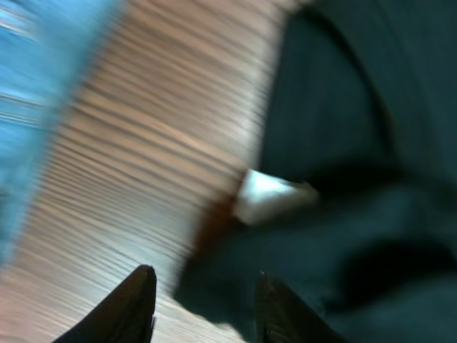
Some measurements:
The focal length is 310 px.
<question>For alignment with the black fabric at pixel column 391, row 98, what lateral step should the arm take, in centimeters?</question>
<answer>9.2 cm to the right</answer>
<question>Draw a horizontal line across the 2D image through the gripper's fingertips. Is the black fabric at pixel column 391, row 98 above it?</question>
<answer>yes</answer>
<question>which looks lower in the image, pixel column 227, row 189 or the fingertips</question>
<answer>the fingertips</answer>
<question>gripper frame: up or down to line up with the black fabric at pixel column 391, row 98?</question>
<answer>up</answer>
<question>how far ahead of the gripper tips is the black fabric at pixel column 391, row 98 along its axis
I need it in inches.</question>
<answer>3.2 in</answer>
